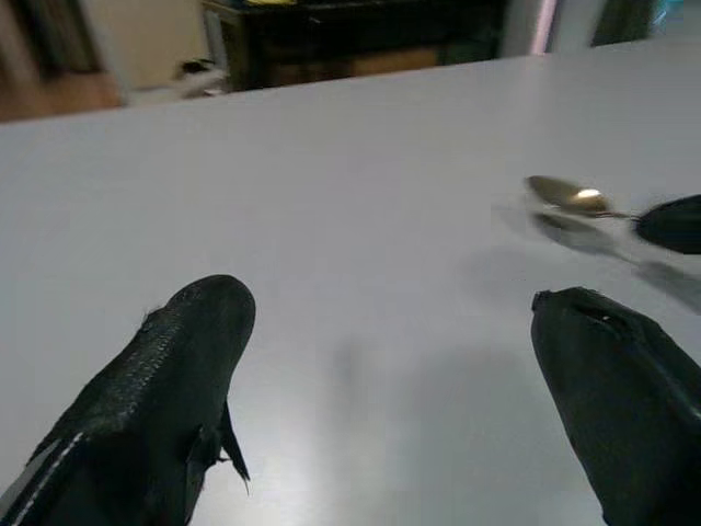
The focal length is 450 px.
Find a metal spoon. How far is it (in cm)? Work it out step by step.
Pixel: (575, 199)
Opposite edges: (576, 214), (584, 187)
Size in the image = √((584 − 576)² + (214 − 187)²) = 28 px
Physical size ≈ 2.0 cm
Distance from the camera = focal length × physical size / size in the image = 450 × 2.0 / 28 = 32.1 cm
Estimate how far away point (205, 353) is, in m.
0.077
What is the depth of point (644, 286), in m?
0.261
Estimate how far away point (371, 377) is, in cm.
21.1
